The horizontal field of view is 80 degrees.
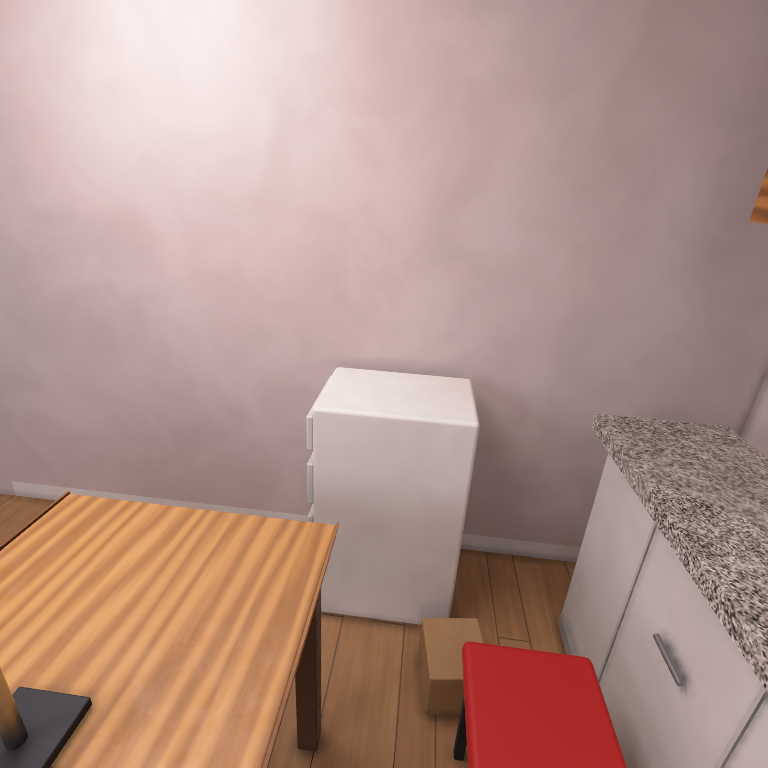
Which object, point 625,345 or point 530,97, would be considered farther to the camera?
point 625,345

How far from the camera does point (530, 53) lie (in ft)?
4.546

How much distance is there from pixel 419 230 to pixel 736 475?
1206 mm

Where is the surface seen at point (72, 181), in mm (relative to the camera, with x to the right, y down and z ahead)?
(-1157, -752, 1681)

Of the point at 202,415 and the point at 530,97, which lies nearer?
the point at 530,97

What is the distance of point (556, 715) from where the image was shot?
1.047m

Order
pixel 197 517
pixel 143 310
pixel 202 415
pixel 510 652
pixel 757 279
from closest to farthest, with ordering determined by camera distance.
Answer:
pixel 197 517 < pixel 510 652 < pixel 757 279 < pixel 143 310 < pixel 202 415

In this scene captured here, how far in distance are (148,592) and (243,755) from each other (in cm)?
38.4

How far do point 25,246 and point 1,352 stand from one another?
1.729ft

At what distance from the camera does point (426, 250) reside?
1.642 metres

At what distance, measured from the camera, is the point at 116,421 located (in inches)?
81.83

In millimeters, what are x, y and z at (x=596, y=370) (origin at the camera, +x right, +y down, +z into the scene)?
(820, -52, 1747)

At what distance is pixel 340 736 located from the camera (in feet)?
4.549

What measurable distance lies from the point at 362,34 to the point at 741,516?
66.75 inches

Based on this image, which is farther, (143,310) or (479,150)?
(143,310)

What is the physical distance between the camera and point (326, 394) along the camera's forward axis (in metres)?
1.527

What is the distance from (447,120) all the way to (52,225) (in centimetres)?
153.7

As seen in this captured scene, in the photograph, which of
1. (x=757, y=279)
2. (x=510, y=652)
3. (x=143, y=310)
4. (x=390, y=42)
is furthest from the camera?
(x=143, y=310)

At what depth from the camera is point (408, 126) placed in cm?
149.6

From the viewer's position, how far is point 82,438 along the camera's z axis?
213.7 cm

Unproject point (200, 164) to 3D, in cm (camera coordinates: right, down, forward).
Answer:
(-65.3, -78.1, 161.0)

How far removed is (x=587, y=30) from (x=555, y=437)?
4.538 ft

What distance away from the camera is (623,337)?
1.687 m
